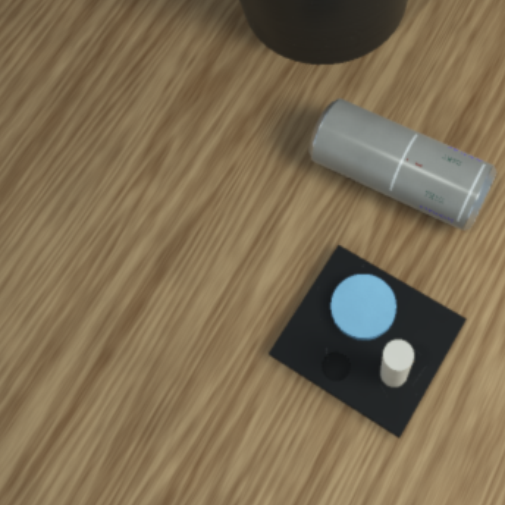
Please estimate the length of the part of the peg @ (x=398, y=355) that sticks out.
70 millimeters

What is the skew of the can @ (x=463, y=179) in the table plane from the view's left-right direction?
30°

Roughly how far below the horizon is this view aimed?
71°

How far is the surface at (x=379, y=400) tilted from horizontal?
0°

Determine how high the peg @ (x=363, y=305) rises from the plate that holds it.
8 millimeters

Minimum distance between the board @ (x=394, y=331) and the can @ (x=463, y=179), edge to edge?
49 millimeters

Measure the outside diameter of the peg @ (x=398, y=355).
19 millimeters

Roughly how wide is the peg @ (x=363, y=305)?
46 millimeters

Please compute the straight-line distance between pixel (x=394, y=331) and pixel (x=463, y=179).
118 millimeters

